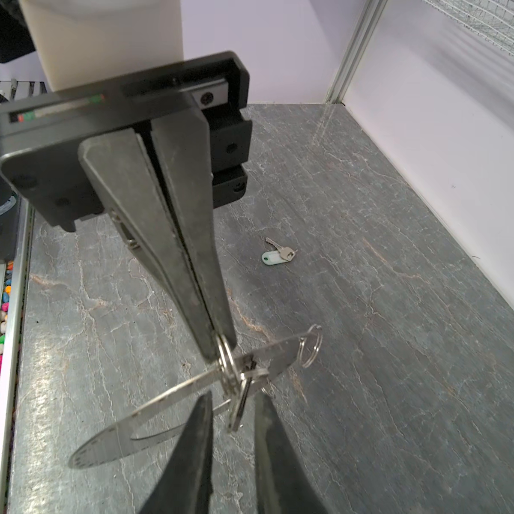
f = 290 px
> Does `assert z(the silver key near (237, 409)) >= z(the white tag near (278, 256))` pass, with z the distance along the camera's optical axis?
no
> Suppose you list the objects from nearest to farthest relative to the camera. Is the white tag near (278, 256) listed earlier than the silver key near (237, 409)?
no
